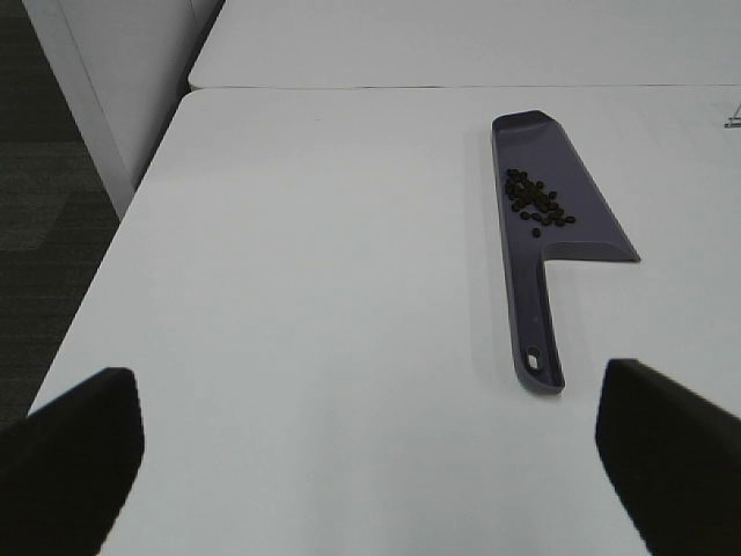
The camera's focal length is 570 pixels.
* **object width the dustpan handle:** 1.2 inches
